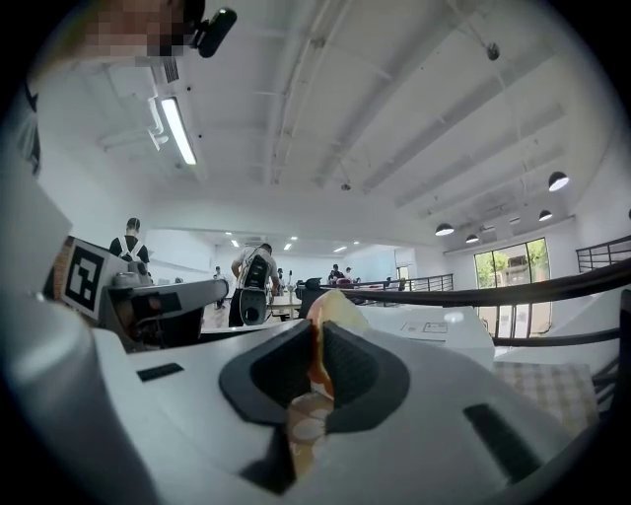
Say the depth of the spot at pixel <214, 216>. Round it. Tell me briefly.
Estimated at 3.1 m.
depth of the spot at pixel <288, 217>
Round it. Tell me briefly.
3.7 m.
Is distance camera to the spot at pixel <375, 219> smaller than 9 m? Yes or no?
yes
The spot at pixel <361, 221> — depth? Round it. Tell me briefly.
4.5 m from the camera.
